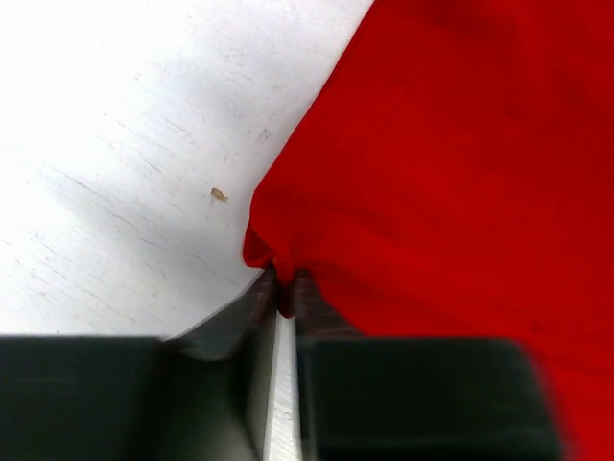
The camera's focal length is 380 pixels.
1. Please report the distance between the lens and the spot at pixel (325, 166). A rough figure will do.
14cm or so.
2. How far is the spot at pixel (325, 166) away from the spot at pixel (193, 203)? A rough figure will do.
Straight line: 5cm.
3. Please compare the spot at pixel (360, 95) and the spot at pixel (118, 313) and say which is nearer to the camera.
the spot at pixel (360, 95)
